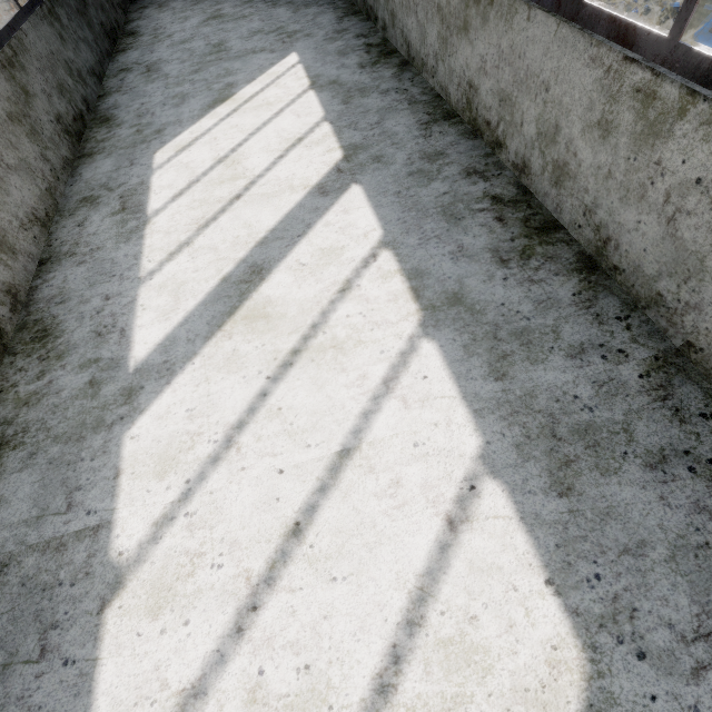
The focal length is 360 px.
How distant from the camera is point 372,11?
419 cm

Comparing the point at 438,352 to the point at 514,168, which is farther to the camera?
the point at 514,168

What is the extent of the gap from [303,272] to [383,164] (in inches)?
46.3

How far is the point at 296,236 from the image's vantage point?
238 centimetres

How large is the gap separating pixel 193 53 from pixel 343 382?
17.6 ft

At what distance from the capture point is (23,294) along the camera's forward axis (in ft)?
8.01

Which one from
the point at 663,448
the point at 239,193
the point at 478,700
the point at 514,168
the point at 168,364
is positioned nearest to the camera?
the point at 478,700

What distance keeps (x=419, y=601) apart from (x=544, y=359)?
1.14m

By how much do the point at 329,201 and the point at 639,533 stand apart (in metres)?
2.44

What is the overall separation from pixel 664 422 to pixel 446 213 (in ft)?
5.25

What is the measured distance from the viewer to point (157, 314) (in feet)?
7.14

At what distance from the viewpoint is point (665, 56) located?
132 centimetres

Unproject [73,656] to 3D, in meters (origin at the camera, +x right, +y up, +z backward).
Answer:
(-1.03, -1.10, -1.30)

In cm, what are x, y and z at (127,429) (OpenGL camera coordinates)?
(-114, -37, -177)

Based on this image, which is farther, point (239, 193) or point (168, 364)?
point (239, 193)

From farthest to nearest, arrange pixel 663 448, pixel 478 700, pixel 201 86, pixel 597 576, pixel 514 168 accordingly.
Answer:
pixel 201 86 → pixel 514 168 → pixel 663 448 → pixel 597 576 → pixel 478 700

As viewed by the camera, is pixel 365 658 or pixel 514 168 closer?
pixel 365 658

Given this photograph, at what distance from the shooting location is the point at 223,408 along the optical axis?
176 centimetres

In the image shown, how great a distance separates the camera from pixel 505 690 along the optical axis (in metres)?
1.09

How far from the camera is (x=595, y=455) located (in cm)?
141

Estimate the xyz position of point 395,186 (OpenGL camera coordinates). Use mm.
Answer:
(279, 1197, -2512)

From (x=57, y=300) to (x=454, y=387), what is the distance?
2.61 m

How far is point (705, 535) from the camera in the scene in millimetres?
1222
